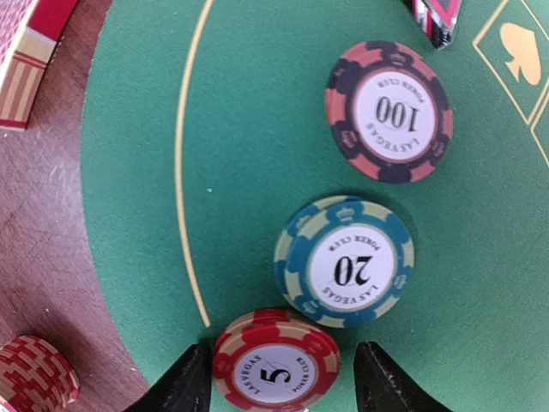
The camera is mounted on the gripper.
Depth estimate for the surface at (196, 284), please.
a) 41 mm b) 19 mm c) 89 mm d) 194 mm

c) 89 mm

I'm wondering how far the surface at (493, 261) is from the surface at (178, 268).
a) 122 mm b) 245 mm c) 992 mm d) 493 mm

a) 122 mm

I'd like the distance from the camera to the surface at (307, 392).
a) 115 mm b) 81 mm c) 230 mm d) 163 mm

b) 81 mm

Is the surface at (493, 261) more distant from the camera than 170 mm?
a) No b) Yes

a) No

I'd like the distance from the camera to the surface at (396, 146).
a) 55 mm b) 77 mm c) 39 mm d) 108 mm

b) 77 mm

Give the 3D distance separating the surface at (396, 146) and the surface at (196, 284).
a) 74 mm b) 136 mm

a) 74 mm

